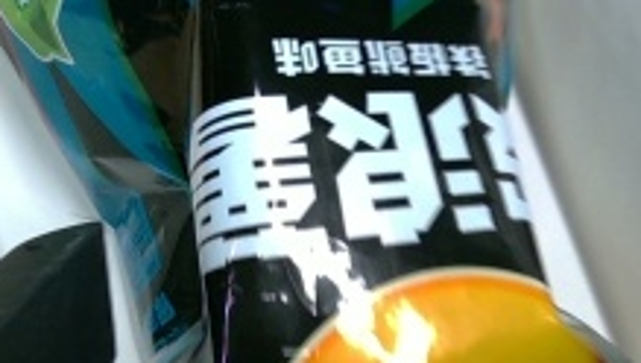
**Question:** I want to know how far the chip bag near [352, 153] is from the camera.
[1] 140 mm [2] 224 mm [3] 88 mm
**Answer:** 3

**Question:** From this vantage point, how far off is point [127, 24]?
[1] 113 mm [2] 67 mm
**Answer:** 1

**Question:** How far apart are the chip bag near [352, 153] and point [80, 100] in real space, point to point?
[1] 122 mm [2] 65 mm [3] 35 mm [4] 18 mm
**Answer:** 2

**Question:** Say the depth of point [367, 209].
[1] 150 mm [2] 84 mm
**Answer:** 2

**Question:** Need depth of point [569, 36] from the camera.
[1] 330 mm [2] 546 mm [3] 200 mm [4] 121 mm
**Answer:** 3

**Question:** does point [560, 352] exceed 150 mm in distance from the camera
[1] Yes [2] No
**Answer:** 2

